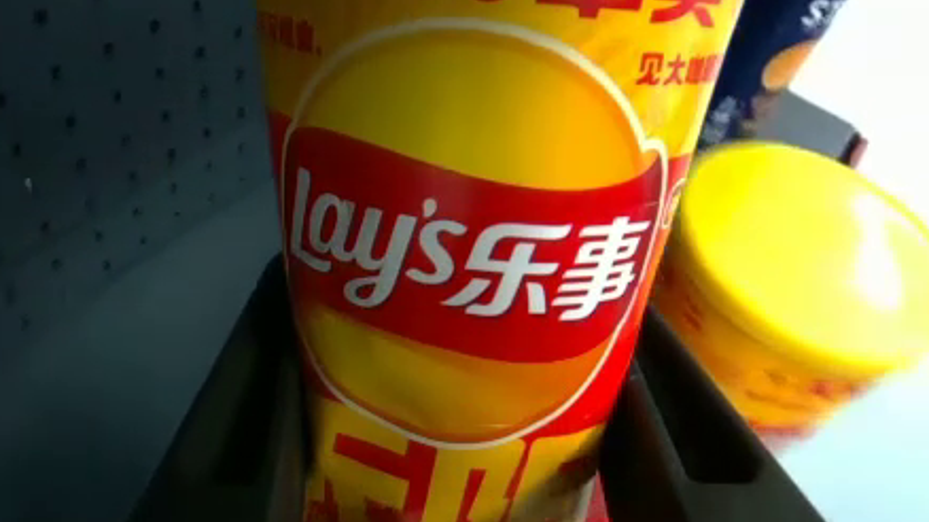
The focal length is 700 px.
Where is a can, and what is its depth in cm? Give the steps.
Location: (804, 298)
Endpoints: (706, 158), (879, 378)
Size in pixels = √((879 − 706)² + (378 − 158)²) = 280 px
Actual size ≈ 6.7 cm
Distance = focal length × actual size ÷ size in pixels = 700 × 6.7 ÷ 280 = 16.8 cm
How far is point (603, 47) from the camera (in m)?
0.068
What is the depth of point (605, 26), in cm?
6.7
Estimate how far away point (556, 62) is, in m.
0.069
